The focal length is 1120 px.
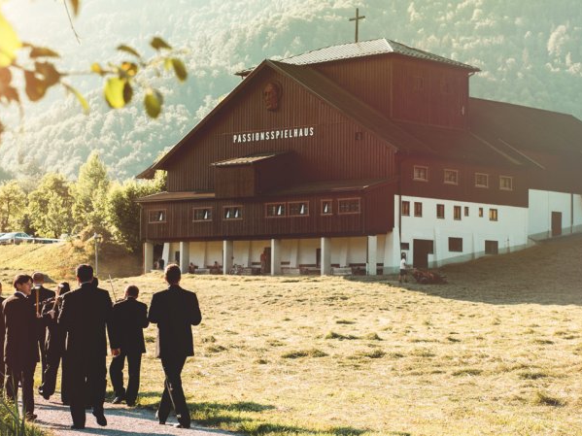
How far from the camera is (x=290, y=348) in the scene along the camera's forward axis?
101ft

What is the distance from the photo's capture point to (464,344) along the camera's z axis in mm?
31527

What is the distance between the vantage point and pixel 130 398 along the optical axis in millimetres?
18956

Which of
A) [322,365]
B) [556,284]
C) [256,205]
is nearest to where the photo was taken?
[322,365]

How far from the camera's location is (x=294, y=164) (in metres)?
68.1

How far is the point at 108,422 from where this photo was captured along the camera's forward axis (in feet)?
54.4

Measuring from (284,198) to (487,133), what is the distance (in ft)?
67.5

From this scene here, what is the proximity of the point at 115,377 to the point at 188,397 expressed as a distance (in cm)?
184

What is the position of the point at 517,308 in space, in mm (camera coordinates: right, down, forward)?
(8945, 3570, 44148)

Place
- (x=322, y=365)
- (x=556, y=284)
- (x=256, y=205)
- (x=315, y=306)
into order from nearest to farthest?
(x=322, y=365) < (x=315, y=306) < (x=556, y=284) < (x=256, y=205)

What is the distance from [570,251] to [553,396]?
154 ft

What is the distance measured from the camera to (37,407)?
61.0 feet

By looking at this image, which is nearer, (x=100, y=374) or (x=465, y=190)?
(x=100, y=374)

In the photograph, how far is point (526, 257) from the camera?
219 ft

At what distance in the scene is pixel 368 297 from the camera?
1918 inches

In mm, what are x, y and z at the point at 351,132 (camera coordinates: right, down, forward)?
(3544, -5031, 65747)

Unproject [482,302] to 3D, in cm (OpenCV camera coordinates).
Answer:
(816, 360, 4765)

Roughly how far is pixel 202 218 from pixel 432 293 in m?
23.5

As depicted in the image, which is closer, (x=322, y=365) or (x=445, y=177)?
(x=322, y=365)

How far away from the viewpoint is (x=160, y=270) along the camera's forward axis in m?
72.8

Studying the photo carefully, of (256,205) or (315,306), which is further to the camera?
(256,205)

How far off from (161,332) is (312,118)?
172 feet

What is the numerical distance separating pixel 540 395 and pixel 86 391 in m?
9.53
